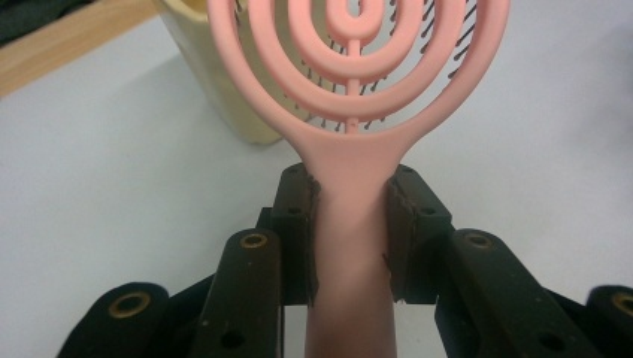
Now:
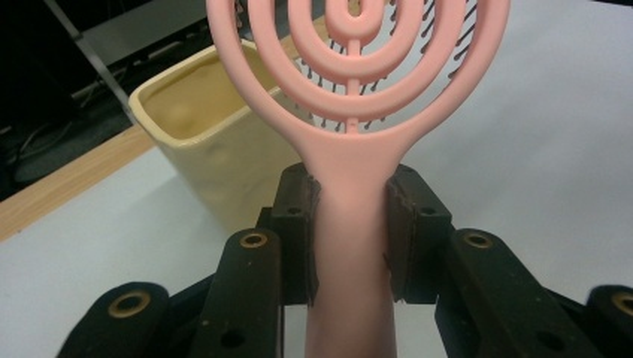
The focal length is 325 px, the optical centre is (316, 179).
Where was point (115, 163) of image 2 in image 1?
[98, 36]
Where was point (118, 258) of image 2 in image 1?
[115, 139]
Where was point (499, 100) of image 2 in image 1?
[525, 18]
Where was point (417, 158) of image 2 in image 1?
hidden
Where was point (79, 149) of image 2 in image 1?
[39, 16]
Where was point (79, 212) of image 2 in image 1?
[65, 87]
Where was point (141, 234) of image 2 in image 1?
[137, 118]
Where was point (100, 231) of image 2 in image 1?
[92, 110]
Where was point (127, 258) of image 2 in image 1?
[124, 140]
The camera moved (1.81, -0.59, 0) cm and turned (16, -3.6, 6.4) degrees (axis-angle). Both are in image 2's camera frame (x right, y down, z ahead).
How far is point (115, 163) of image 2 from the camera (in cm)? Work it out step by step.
Match in image 1: (98, 36)
Lens distortion: small
Corrected for the turn = (98, 36) rotated by (-16, 3.6, -6.4) degrees = (131, 159)
Parallax in x = 131 - 115 = 16 px
Pixels from centre = 131 - 316 = -185 px
Depth = (focal length * move right - pixels from centre * move ahead) / parallax = (325 * 1.81 - (-185) * 0) / 16 = (588.25 - 0) / 16 = 588.25 / 16 = 36.8 cm
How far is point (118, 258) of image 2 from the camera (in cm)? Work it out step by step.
Match in image 1: (115, 139)
Lens distortion: small
Corrected for the turn = (115, 139) rotated by (-16, 3.6, -6.4) degrees = (142, 251)
Parallax in x = 142 - 118 = 24 px
Pixels from centre = 142 - 316 = -174 px
Depth = (focal length * move right - pixels from centre * move ahead) / parallax = (325 * 1.81 - (-174) * 0) / 24 = (588.25 - 0) / 24 = 588.25 / 24 = 24.5 cm
